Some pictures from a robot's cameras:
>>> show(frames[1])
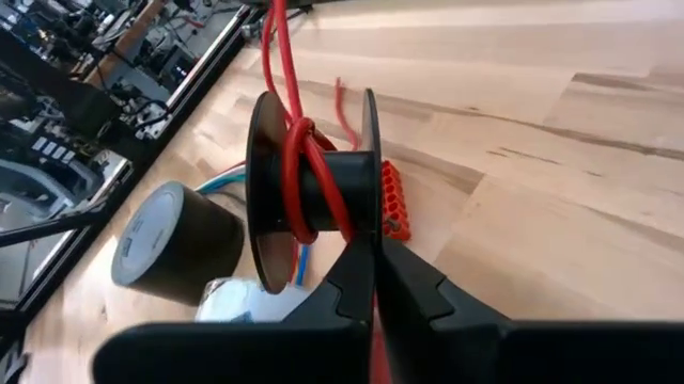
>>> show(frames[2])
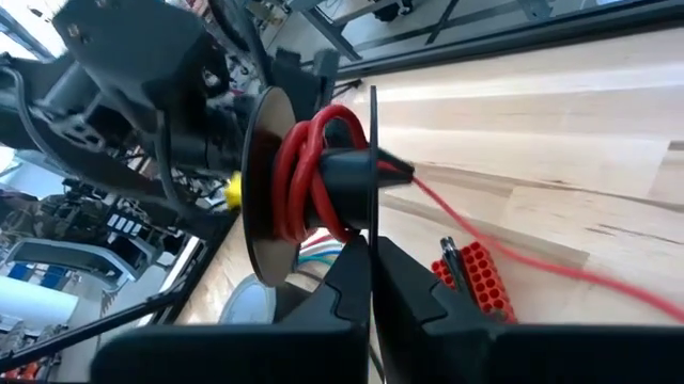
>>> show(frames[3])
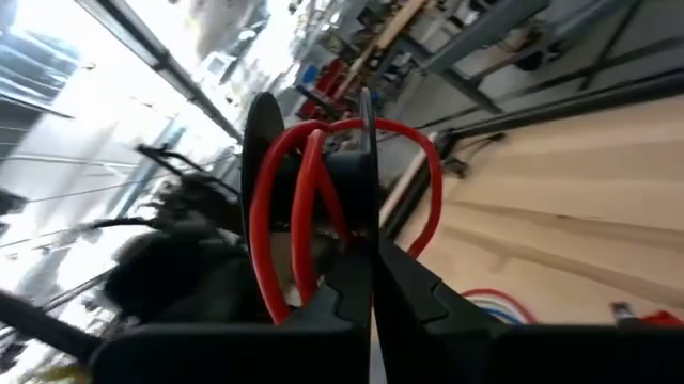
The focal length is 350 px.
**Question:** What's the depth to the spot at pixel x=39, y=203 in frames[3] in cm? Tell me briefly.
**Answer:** The spot at pixel x=39, y=203 in frames[3] sits about 332.6 cm away.

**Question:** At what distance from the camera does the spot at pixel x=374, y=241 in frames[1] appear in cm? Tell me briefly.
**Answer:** 9.8 cm.

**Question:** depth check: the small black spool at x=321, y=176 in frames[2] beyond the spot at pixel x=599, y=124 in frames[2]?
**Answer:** no

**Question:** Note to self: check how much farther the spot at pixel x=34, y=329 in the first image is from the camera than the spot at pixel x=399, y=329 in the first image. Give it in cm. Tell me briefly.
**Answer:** 48.9 cm, approximately.

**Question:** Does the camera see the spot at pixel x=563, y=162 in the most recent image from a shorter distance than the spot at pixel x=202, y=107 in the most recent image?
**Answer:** yes

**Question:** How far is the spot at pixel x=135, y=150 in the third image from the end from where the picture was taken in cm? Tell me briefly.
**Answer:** It's about 60.6 cm away.

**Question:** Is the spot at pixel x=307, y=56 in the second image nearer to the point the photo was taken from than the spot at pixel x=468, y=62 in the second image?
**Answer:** no

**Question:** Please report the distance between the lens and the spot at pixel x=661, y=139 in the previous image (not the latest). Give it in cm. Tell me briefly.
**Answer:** 22.4 cm.

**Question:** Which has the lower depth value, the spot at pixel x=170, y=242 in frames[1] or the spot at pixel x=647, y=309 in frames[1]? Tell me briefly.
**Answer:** The spot at pixel x=647, y=309 in frames[1] is closest.

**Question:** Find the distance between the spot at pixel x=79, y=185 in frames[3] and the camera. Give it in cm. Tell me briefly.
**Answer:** Depth: 380.1 cm.

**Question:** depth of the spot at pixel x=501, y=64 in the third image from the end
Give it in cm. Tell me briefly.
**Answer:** The depth is 26.7 cm.

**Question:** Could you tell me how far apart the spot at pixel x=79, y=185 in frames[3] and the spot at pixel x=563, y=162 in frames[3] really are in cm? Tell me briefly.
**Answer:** Around 464.3 cm.

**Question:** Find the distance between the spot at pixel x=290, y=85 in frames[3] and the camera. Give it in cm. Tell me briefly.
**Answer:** It's about 495.9 cm away.

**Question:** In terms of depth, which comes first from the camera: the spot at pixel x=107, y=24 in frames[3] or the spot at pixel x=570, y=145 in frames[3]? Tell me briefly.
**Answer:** Pretty sure it's the spot at pixel x=570, y=145 in frames[3].

